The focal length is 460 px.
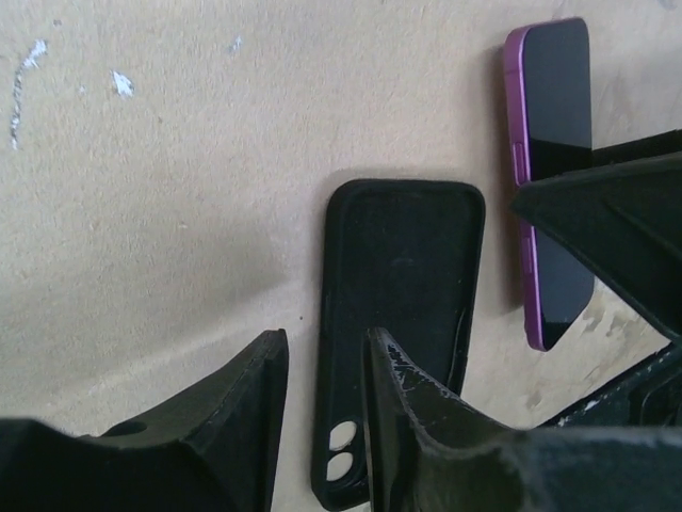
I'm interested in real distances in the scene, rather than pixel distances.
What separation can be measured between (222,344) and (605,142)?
0.737 ft

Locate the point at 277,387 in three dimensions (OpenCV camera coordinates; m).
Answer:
(-0.019, 0.039, 0.136)

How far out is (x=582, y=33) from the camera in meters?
0.202

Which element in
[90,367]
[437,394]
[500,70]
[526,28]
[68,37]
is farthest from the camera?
[500,70]

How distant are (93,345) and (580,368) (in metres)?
0.283

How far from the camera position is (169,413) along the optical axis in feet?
0.264

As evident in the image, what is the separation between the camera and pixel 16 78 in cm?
12.4

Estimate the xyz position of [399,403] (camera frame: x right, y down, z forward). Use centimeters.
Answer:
(1.1, 2.7, 8.4)

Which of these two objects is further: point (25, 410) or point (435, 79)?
point (435, 79)

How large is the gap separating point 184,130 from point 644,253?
0.159 metres

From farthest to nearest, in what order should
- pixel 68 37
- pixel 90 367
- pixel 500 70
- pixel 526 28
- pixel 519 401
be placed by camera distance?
pixel 519 401 → pixel 500 70 → pixel 526 28 → pixel 90 367 → pixel 68 37

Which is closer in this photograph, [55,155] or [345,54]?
[55,155]

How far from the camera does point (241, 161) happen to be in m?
0.158

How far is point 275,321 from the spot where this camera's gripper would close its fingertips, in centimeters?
3.8

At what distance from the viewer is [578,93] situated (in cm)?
20.7

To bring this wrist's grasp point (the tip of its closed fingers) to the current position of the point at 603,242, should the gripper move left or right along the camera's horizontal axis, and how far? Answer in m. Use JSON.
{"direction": "right", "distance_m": 0.101}

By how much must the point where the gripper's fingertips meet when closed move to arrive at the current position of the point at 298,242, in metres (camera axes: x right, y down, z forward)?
(-0.011, -0.031, 0.028)

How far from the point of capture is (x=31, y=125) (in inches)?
5.05

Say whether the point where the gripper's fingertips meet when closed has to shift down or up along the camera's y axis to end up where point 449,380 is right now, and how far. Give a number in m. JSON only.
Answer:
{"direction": "down", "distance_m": 0.037}

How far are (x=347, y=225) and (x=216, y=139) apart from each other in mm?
59

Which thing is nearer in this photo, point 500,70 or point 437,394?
point 437,394

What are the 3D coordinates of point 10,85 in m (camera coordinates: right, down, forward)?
(-0.089, -0.046, 0.124)

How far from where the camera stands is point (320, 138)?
0.554ft

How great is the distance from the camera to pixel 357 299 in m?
0.192

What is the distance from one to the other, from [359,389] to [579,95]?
6.61 inches

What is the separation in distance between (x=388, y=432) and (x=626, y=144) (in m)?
0.205

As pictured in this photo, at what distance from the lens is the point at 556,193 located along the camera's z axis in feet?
0.567
